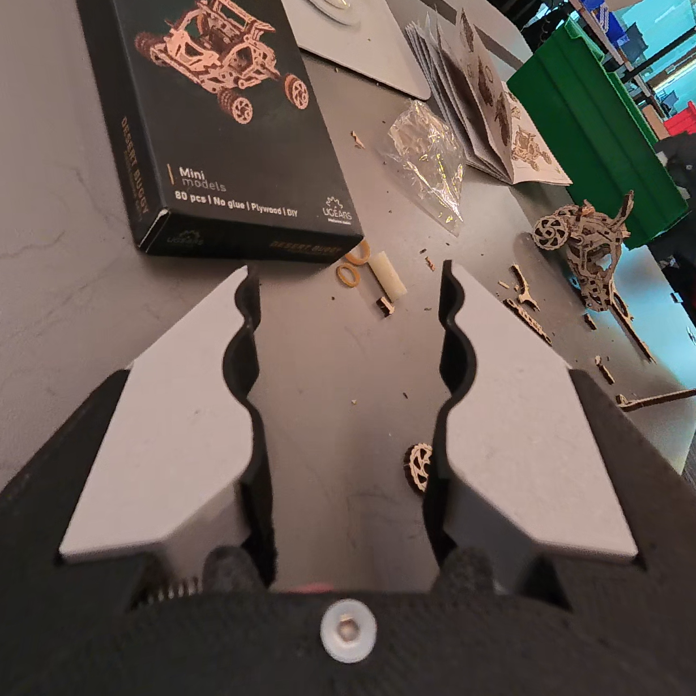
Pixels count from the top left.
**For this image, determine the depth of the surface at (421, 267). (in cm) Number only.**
27.1

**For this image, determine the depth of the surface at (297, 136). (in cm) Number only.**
19.3

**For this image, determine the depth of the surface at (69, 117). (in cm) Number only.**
15.3

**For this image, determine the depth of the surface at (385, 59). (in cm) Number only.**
35.1

